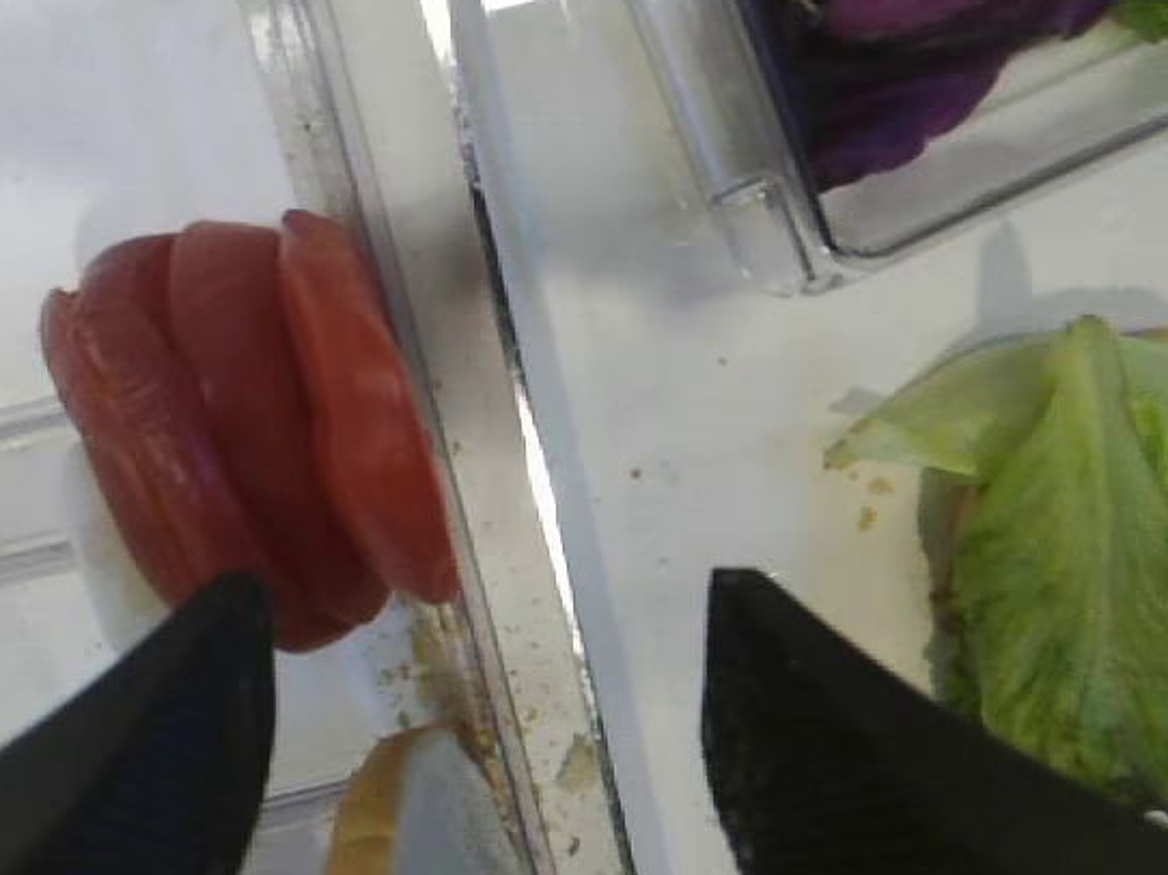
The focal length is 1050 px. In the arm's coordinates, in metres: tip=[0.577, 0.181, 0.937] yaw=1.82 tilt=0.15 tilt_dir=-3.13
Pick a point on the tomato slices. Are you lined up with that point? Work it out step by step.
Tomato slices: pixel (255, 451)
Going straight down, the gripper lands at: (464, 422)
Error right in the picture ≈ -0.035 m
Error up in the picture ≈ 0.010 m, after correcting for the viewing angle (in raw pixels, the point is below the landing spot)
Picture right, in the arm's axes = (cos(yaw), sin(yaw)) = (cos(1.82), sin(1.82)) = (-0.247, 0.969)
Picture up, in the arm's axes = (-sin(yaw), cos(yaw)) = (-0.969, -0.247)
Move = error right × picture right + error up × picture up = -0.035 × (-0.247, 0.969) + 0.010 × (-0.969, -0.247) = (-0.001, -0.036) m
Target = tip + move = (0.577, 0.181) + (-0.001, -0.036) = (0.576, 0.145) m
Length of the move = √((-0.001)² + (-0.036)²) = 0.036 m
Lined up (within 0.02 m)? 0.036 ≥ 0.02, so no
